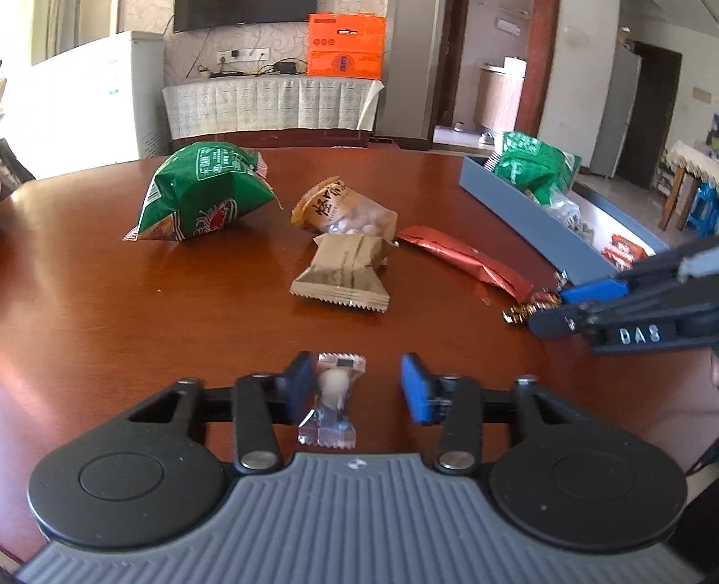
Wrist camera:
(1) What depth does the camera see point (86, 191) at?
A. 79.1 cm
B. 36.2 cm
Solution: B
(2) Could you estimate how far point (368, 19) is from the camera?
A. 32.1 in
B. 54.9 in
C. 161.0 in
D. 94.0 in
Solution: B
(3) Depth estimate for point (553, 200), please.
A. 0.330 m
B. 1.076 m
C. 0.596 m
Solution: A
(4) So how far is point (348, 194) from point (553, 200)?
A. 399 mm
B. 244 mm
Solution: B
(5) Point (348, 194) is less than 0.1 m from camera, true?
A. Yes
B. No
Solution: B
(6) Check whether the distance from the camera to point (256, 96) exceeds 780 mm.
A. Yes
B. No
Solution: A
